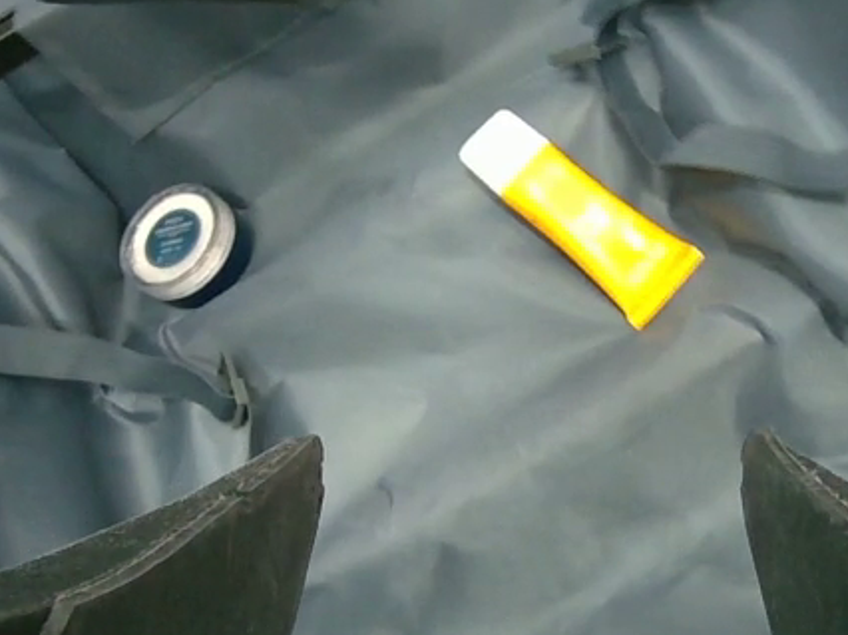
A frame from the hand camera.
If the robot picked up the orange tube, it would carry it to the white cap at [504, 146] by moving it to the left in the frame.
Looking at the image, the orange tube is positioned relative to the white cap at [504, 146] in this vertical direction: down.
